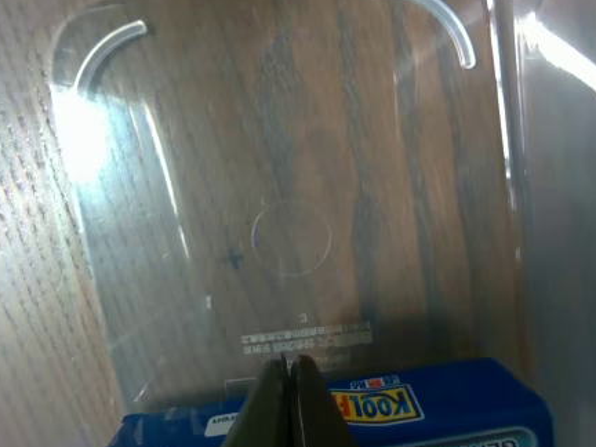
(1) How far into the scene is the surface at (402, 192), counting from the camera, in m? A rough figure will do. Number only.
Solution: 0.12
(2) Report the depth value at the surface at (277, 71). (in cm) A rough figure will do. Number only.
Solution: 11
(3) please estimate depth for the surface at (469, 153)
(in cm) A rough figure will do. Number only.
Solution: 11
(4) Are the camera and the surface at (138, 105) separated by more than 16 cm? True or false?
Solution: false
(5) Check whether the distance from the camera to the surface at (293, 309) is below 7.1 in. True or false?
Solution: true
